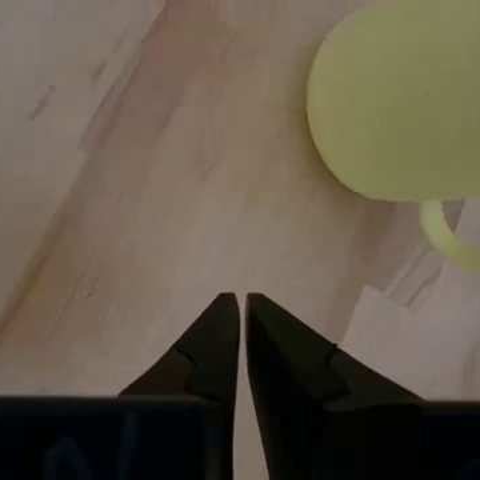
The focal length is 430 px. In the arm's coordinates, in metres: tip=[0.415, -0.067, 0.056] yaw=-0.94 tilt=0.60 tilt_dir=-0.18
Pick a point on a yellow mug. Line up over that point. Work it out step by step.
Yellow mug: pixel (470, 92)
Where the gripper would land: (166, 302)
Offset right in the picture ≈ 0.060 m
Offset up in the picture ≈ 0.062 m
Picture right, in the arm's axes = (cos(yaw), sin(yaw)) = (cos(-0.94), sin(-0.94)) = (0.590, -0.808)
Picture up, in the arm's axes = (-sin(yaw), cos(yaw)) = (0.808, 0.590)
Move = offset right × picture right + offset up × picture up = 0.060 × (0.590, -0.808) + 0.062 × (0.808, 0.590) = (0.085, -0.012) m
New position = tip + move = (0.415, -0.067) + (0.085, -0.012) = (0.500, -0.079) m
Distance to move = √(0.085² + (-0.012)²) = 0.086 m
Lined up already (within 0.02 m)? 0.086 ≥ 0.02, so no
